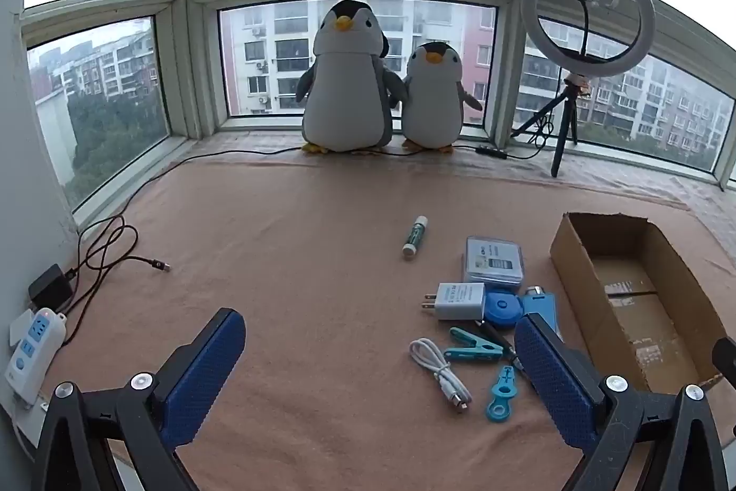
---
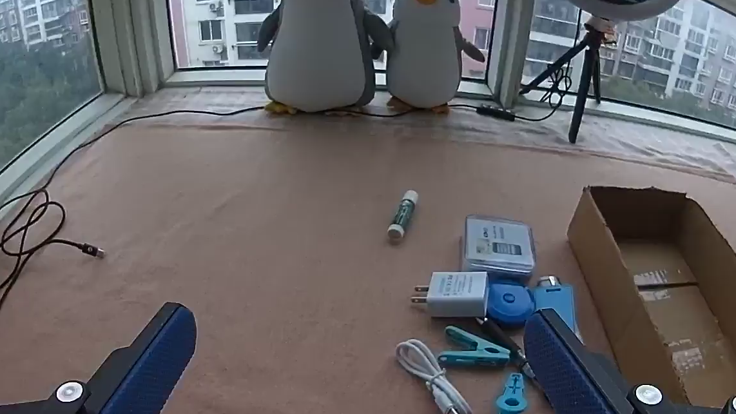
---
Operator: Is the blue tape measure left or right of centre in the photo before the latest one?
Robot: right
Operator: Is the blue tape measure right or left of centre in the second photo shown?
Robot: right
